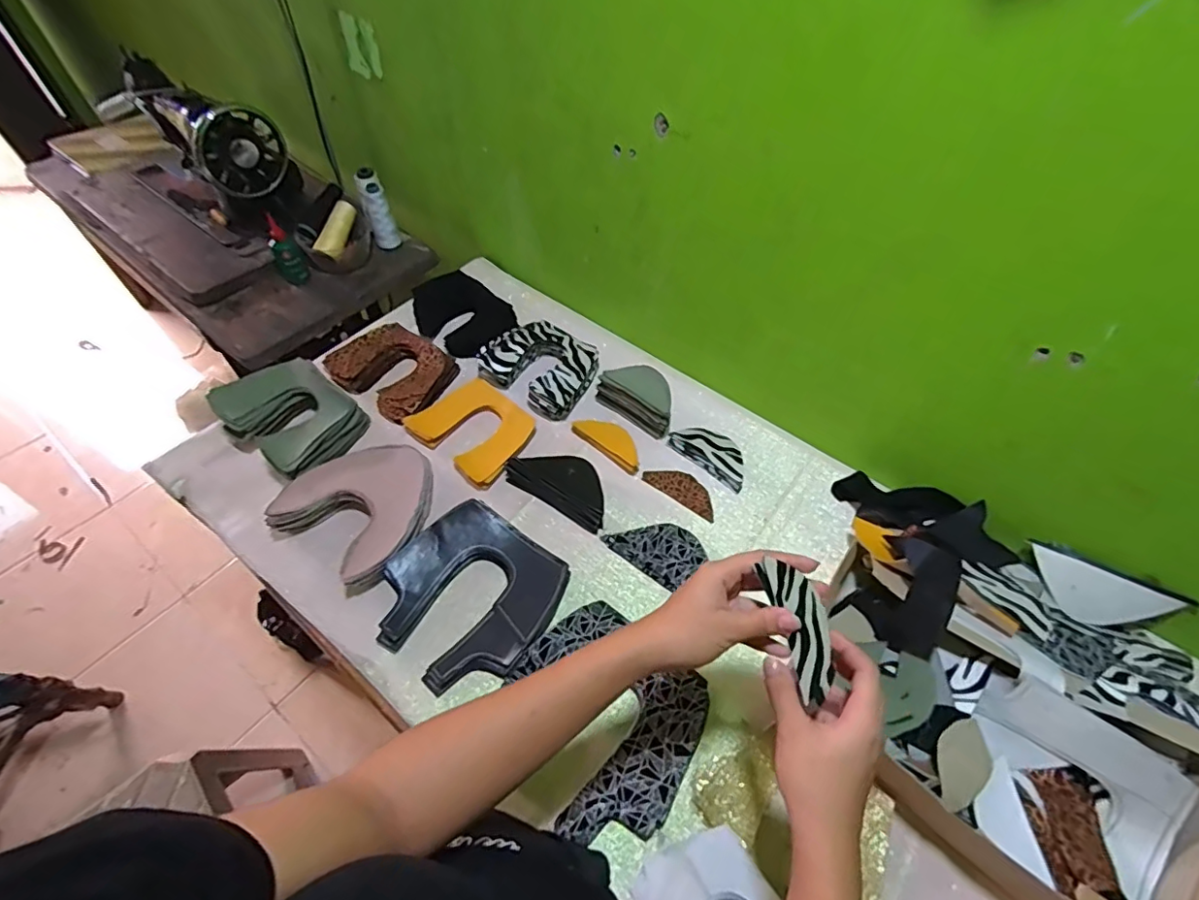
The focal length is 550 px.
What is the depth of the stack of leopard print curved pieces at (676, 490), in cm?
72.4
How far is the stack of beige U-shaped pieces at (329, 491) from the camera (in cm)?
67.3
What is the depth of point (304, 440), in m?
0.71
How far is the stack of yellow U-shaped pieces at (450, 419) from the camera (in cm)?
75.6
